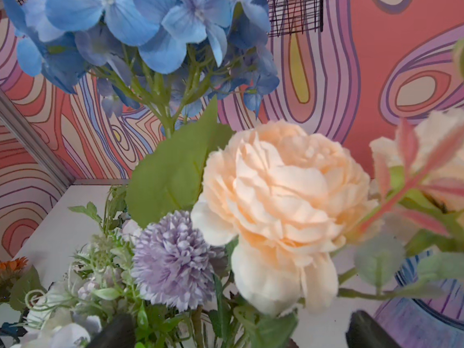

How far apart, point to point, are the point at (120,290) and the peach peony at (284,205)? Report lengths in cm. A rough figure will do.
around 14 centimeters
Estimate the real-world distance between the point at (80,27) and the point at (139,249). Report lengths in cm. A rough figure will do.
around 12 centimeters
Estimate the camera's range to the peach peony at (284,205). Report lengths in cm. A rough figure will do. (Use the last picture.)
around 11 centimeters
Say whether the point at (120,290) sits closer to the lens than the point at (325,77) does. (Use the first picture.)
yes
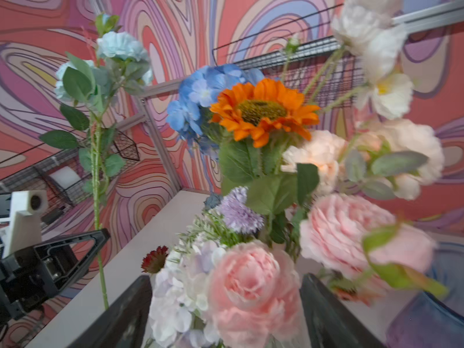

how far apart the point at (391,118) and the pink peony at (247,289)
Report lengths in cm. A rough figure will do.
around 18 centimeters
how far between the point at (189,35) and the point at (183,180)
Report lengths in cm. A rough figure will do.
around 61 centimeters
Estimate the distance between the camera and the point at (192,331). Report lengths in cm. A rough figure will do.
around 20 centimeters
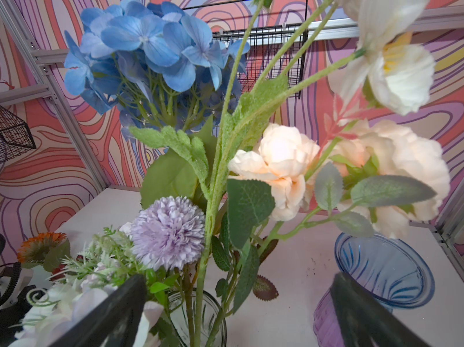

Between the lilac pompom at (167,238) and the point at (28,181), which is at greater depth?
the point at (28,181)
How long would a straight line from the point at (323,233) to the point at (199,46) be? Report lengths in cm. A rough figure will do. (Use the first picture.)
around 13 centimeters
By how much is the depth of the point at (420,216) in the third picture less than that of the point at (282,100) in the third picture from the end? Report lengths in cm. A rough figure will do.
44 centimeters
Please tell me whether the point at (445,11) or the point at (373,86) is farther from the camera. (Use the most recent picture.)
the point at (445,11)
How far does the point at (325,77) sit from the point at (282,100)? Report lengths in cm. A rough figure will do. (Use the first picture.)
around 9 centimeters
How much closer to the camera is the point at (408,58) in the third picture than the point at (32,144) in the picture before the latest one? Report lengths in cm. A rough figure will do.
46 centimeters
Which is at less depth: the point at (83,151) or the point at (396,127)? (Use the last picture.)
the point at (396,127)
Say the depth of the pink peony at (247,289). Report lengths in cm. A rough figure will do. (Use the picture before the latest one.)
around 15 centimeters
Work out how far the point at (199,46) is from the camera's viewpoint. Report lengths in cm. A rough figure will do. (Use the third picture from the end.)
around 17 centimeters
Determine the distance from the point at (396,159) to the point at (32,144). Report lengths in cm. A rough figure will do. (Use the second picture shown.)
around 83 centimeters
